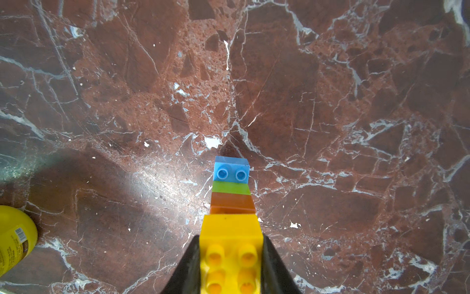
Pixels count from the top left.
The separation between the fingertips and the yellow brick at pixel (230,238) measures 16 millimetres.
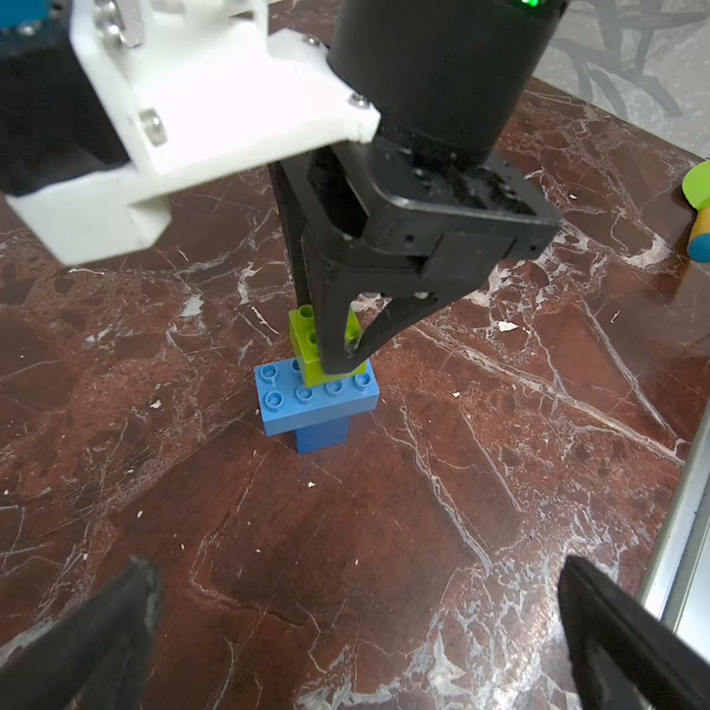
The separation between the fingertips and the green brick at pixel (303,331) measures 116 millimetres.
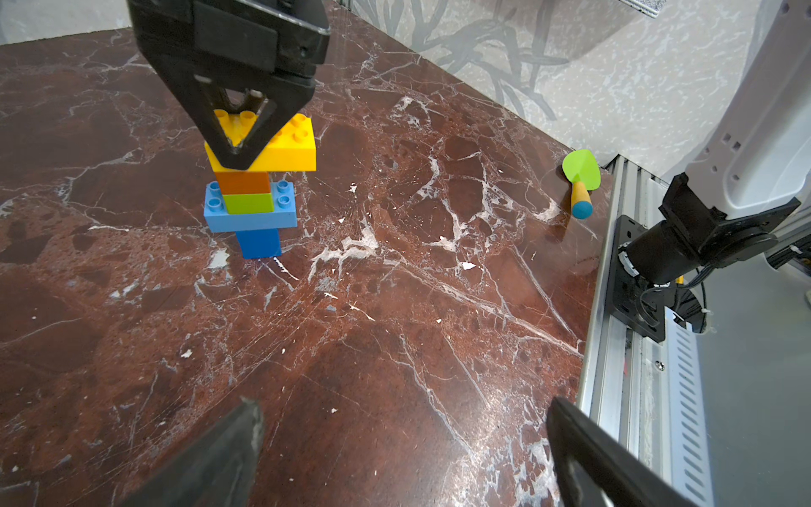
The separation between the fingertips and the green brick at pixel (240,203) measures 183 millimetres.
